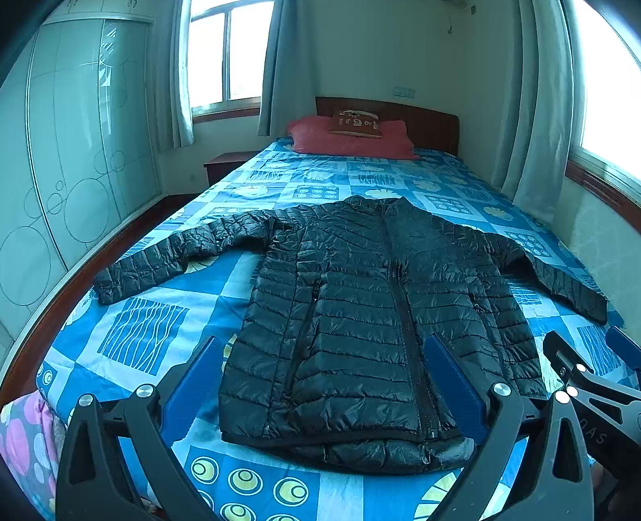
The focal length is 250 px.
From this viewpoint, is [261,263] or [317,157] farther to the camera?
[317,157]

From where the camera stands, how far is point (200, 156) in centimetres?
195.9

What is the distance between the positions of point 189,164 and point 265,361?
7.655ft

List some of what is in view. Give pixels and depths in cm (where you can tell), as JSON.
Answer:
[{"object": "red pillow", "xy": [349, 138], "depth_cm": 142.8}, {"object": "wooden headboard", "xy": [435, 122], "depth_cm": 159.0}, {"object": "nightstand", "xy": [224, 165], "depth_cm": 168.2}, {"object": "tall wardrobe", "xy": [69, 151]}, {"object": "blue bed", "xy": [151, 333], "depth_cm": 32.5}]

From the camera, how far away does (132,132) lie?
1.544m

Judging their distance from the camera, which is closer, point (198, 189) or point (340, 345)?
point (340, 345)

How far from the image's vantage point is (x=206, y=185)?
83.66 inches

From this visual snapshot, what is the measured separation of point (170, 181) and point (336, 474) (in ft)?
8.807

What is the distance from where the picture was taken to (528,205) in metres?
0.699

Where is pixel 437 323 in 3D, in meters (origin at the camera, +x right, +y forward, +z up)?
(0.188, 0.357, -0.099)

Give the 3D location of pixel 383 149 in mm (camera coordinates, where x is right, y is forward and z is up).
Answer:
(391, 1407, 696)

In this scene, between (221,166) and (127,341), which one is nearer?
(127,341)

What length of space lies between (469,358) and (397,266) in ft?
0.776

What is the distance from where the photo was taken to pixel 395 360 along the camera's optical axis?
301 millimetres

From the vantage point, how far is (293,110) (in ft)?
5.387

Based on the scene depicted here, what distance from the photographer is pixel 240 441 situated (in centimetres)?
19.0

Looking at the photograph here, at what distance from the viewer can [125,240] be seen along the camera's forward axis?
160.7 centimetres

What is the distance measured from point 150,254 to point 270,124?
1.587 m
